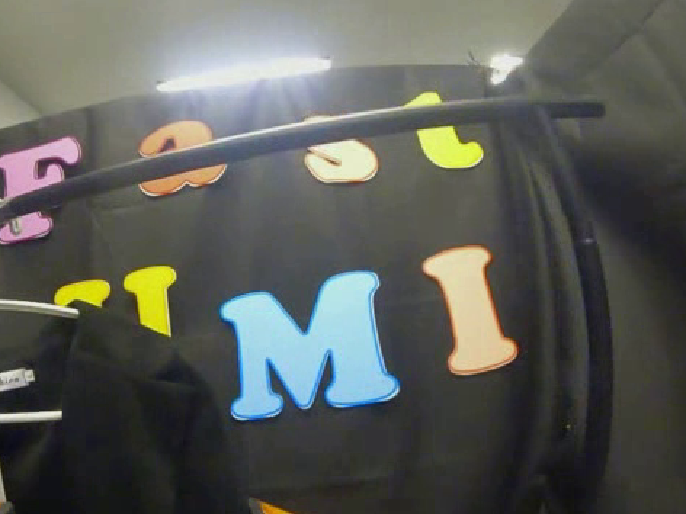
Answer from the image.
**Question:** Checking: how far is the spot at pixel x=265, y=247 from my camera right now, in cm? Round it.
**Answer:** Its depth is about 102 centimetres.

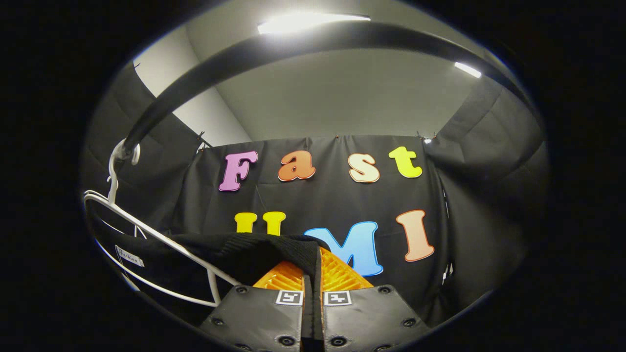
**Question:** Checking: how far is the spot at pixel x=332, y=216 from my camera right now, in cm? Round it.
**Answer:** Its depth is about 71 centimetres.

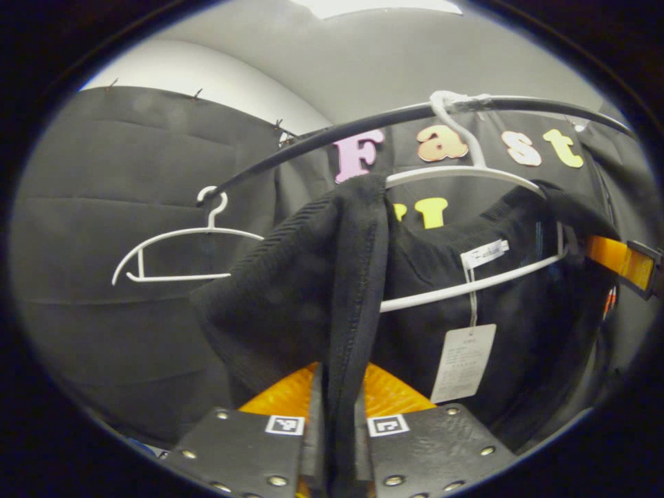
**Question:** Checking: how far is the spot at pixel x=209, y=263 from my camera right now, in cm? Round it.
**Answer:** Its depth is about 42 centimetres.

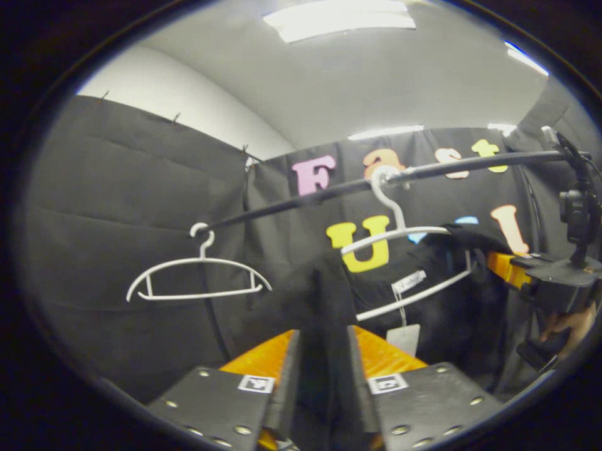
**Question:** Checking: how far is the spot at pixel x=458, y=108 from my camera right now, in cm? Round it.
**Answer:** Its depth is about 138 centimetres.

